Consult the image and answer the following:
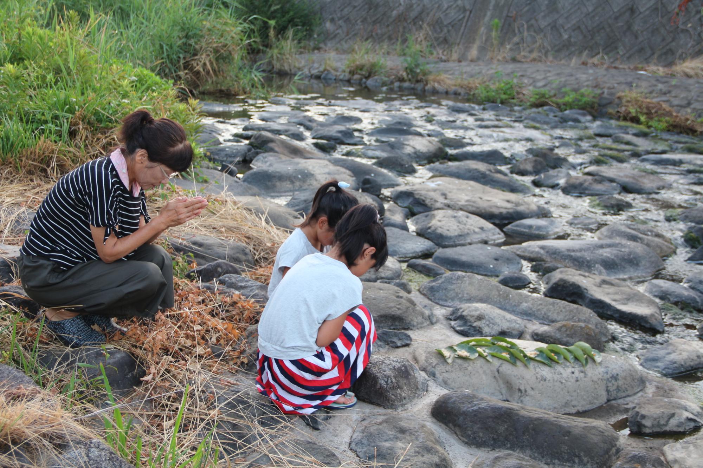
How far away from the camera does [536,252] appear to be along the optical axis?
195 inches

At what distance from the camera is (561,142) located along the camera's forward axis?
8.83m

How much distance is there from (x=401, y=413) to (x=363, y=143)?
235 inches

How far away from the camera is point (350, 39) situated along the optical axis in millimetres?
17250

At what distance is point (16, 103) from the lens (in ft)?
14.2

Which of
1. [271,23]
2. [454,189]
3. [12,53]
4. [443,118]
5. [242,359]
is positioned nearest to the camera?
[242,359]

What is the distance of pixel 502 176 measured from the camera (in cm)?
692

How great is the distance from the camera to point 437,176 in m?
7.02

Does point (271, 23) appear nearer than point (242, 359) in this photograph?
No

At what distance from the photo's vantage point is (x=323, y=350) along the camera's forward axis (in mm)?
2461

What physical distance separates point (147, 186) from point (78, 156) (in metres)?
2.10

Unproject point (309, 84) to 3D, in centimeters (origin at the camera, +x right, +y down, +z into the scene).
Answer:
(-91, -327, 1393)

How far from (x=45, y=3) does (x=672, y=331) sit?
301 inches

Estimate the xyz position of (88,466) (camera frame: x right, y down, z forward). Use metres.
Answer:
(-0.71, 0.63, 1.71)

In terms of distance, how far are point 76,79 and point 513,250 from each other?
11.7 feet

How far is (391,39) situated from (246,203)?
514 inches

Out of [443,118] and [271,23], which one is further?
[271,23]

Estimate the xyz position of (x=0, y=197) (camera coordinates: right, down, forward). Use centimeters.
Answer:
(-214, -22, 387)

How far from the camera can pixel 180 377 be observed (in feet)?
8.26

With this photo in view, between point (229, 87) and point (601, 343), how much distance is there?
871cm

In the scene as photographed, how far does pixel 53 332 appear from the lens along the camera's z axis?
260 centimetres

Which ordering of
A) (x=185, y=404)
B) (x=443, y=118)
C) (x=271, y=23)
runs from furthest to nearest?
(x=271, y=23), (x=443, y=118), (x=185, y=404)

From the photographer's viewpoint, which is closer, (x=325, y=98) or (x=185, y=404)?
(x=185, y=404)
